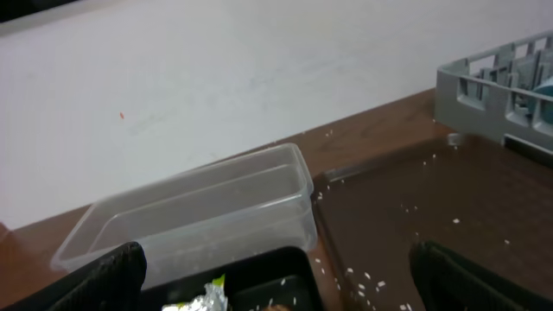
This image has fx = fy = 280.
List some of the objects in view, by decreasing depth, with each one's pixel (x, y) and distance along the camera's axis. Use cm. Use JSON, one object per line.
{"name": "clear plastic container", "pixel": [196, 220], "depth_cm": 44.9}
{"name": "gray plastic dish rack", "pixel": [489, 94], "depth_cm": 41.6}
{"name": "dark brown tray", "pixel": [484, 201], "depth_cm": 35.0}
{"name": "black tray", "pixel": [283, 276], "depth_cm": 33.1}

